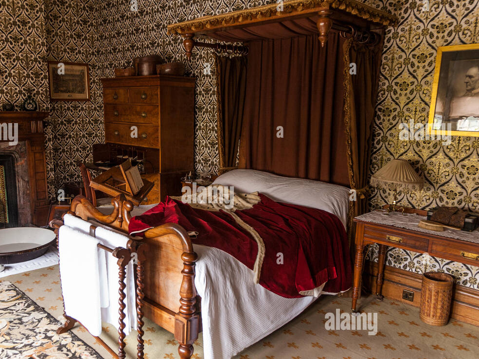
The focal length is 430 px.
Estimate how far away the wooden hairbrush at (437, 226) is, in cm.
333.0
